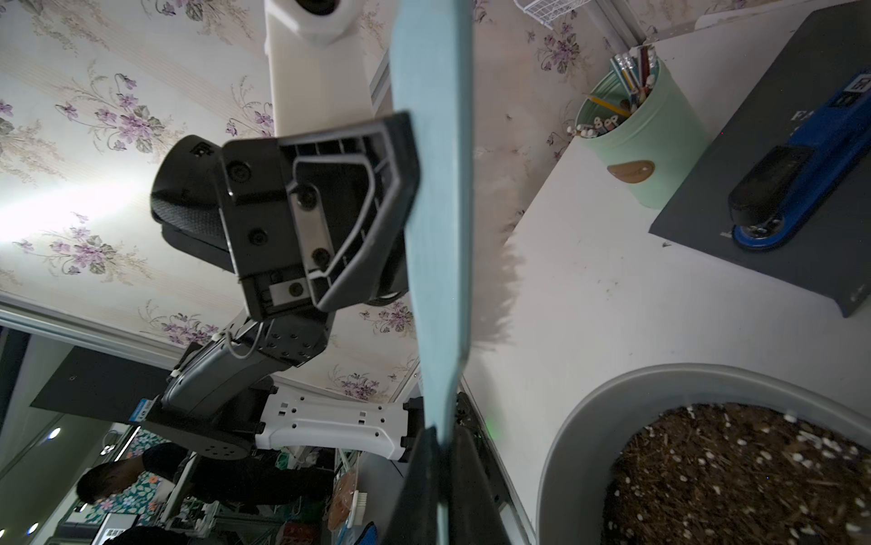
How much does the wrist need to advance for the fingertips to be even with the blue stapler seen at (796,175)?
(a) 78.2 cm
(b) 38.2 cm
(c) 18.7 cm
c

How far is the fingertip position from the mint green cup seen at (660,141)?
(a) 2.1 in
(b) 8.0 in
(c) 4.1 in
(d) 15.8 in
d

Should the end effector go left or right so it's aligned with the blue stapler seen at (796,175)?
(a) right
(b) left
a

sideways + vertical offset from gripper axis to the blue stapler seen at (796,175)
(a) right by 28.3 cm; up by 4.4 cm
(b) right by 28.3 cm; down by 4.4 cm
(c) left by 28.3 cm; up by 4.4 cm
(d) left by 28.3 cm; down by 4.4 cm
a

